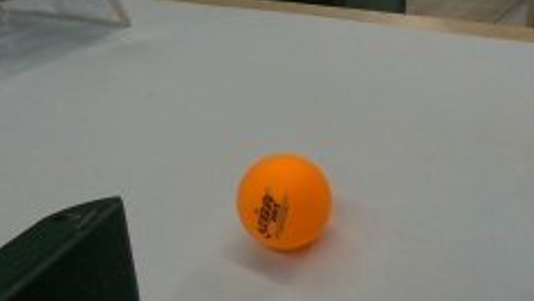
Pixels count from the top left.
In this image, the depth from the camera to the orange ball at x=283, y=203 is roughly 18.8 cm.
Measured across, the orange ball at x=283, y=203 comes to 3.7 cm.
